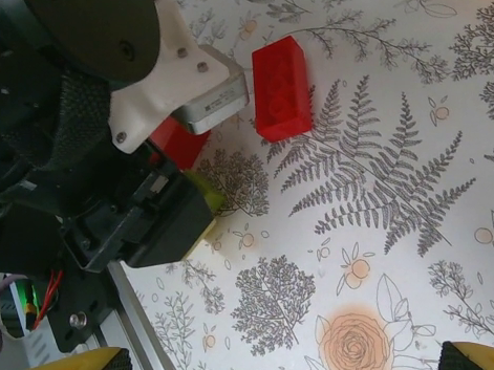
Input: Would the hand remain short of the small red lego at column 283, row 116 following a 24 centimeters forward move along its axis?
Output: No.
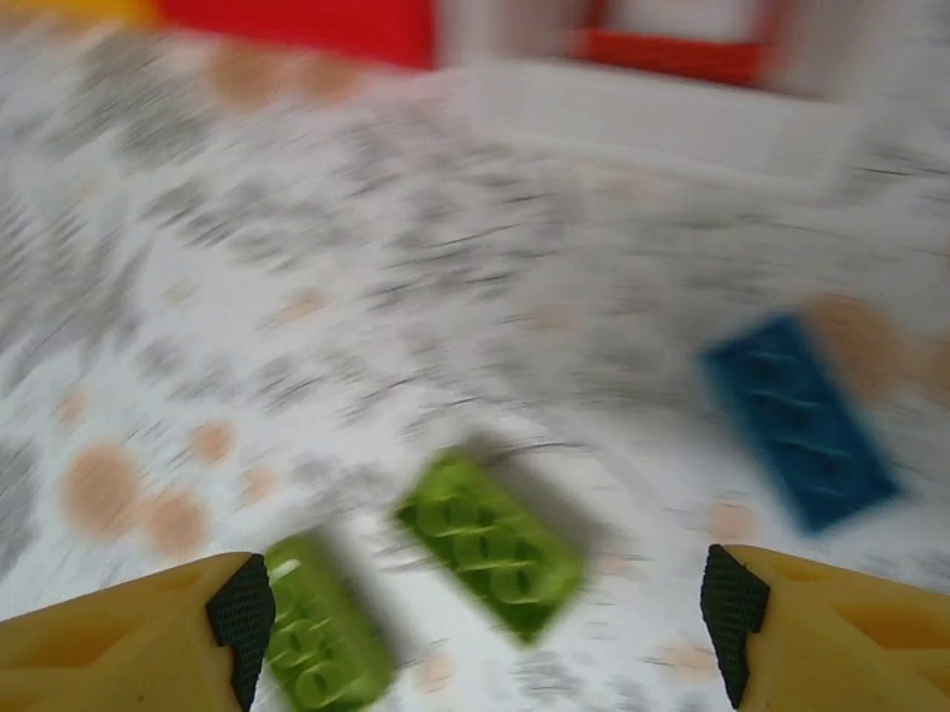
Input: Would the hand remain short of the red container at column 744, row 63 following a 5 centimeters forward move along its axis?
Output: Yes.
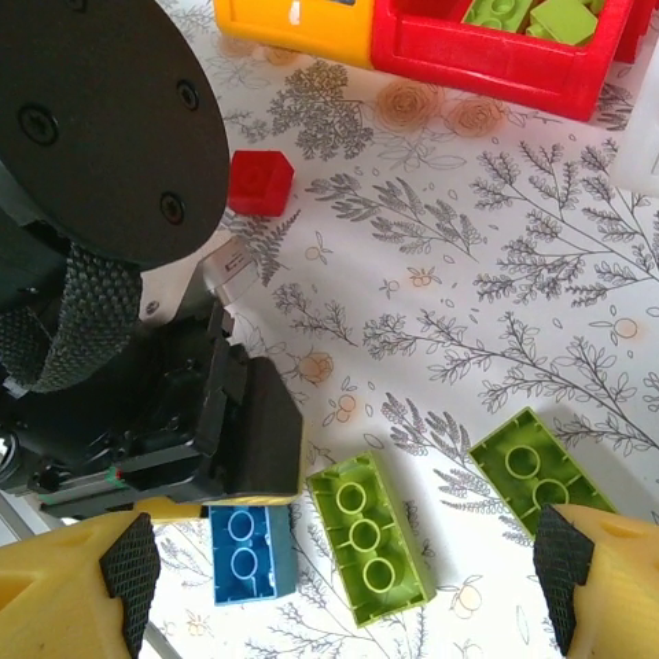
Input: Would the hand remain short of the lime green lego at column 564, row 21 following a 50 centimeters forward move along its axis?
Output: No.
